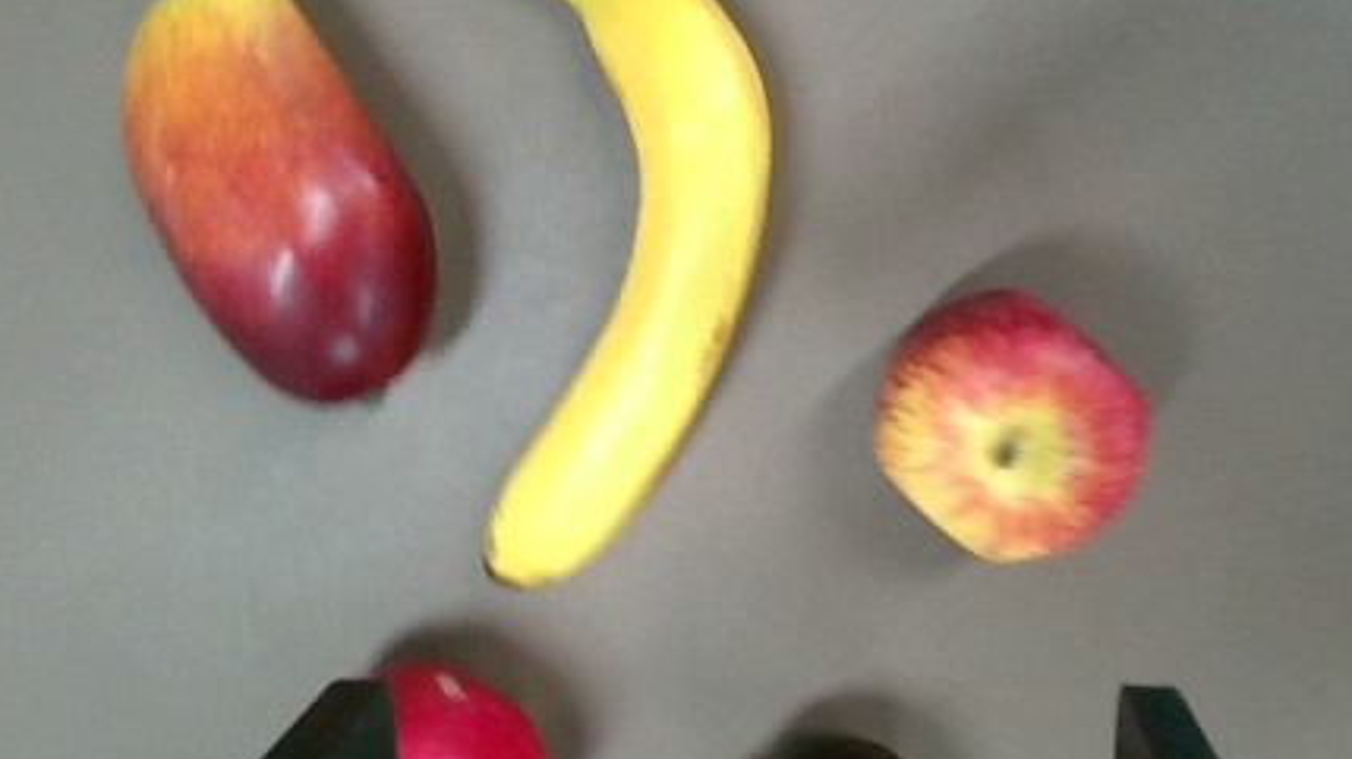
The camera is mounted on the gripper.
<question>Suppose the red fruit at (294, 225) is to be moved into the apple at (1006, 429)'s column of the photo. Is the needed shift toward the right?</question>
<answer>yes</answer>
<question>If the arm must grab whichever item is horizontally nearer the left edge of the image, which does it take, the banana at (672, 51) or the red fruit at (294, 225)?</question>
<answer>the red fruit</answer>
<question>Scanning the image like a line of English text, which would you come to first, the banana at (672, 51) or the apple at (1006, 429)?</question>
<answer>the banana</answer>
